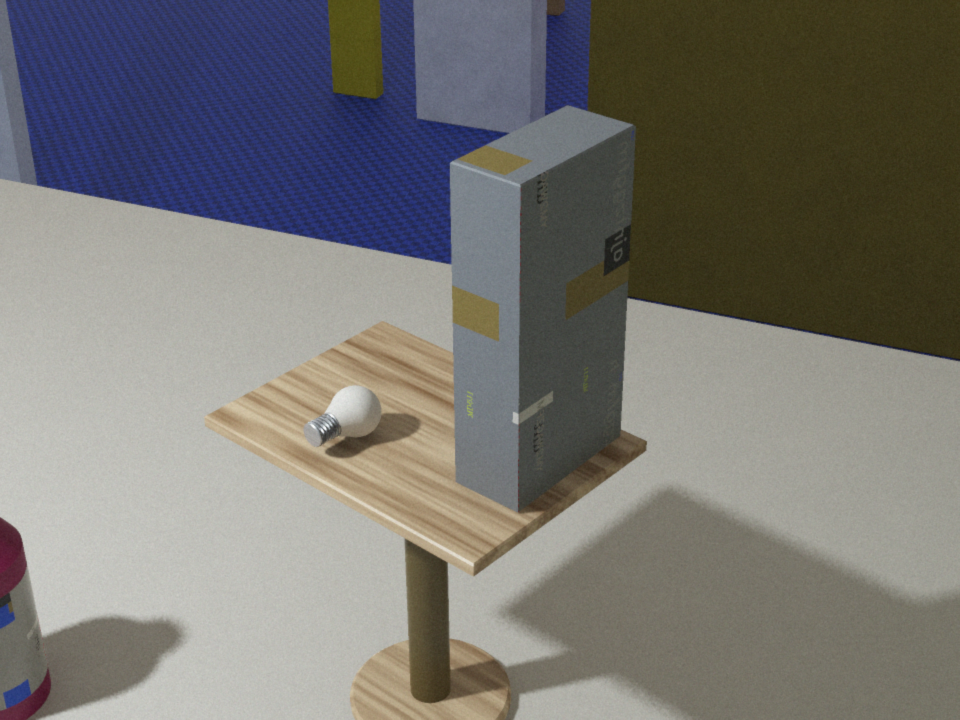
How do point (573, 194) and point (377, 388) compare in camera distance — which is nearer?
point (573, 194)

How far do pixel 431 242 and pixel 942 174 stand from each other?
3.238ft

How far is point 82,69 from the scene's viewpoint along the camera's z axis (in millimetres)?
3778

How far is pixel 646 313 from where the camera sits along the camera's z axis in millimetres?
1309

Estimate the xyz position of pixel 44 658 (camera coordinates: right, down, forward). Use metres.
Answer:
(-0.259, 0.177, 0.910)

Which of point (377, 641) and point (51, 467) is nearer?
point (377, 641)

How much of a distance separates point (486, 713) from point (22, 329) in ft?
1.99

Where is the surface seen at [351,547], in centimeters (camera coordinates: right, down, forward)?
(-8.7, 12.7, 103.8)

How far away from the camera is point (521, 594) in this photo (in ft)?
3.26

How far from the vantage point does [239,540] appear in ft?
3.43

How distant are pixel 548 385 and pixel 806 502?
0.41 m

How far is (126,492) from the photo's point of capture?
1.09m

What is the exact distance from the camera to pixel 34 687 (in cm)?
89.9

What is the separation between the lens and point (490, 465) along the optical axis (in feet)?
2.44

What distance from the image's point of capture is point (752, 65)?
246.3 cm

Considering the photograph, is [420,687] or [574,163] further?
[420,687]

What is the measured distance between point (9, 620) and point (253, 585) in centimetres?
18.3
